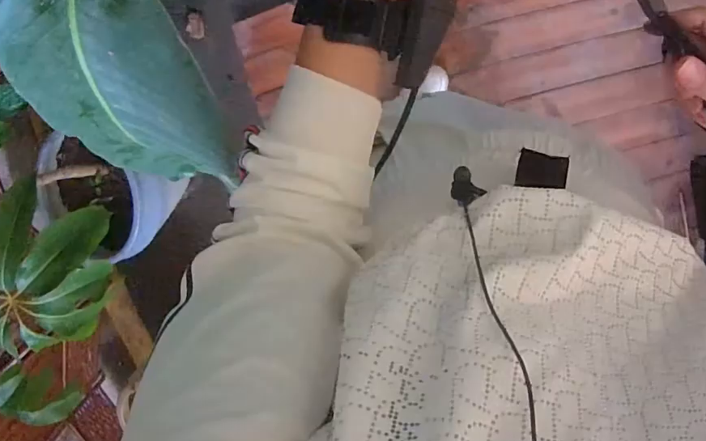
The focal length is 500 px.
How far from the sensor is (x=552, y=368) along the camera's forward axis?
0.211 metres

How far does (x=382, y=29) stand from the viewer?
30.8cm

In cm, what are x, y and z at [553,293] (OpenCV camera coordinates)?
(10.6, 4.0, 24.8)

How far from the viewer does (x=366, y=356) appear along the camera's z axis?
0.655 ft

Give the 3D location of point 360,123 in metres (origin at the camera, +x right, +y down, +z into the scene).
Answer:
(0.004, -0.065, 0.332)

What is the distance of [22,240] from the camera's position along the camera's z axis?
604 mm

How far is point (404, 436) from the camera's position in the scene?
17.4cm

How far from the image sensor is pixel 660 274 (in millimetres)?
271

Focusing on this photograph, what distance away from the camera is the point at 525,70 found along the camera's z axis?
122.3cm

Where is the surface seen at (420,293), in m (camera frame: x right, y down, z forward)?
(0.032, 0.035, 0.237)

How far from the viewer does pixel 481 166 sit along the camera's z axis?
35.6 cm

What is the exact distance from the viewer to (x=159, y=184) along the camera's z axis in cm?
122.0
